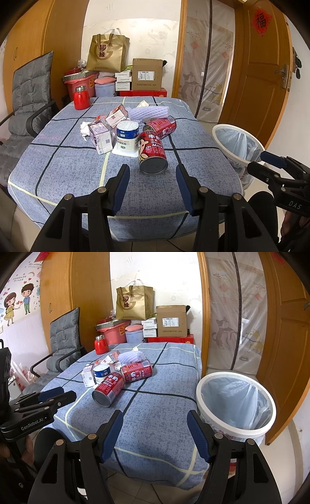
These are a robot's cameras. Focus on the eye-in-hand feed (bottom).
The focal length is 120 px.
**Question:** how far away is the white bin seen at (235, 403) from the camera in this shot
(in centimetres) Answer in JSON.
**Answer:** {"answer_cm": 33.6}

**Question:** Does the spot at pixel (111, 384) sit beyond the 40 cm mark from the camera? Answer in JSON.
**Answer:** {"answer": false}

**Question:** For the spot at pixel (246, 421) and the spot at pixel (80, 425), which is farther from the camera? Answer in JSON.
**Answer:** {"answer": "spot at pixel (246, 421)"}

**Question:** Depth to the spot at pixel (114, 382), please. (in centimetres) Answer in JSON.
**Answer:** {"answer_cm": 27.0}

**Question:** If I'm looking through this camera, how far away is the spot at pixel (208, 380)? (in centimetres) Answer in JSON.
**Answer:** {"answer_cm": 32.9}

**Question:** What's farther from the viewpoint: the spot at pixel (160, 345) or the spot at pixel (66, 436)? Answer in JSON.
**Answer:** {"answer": "spot at pixel (160, 345)"}

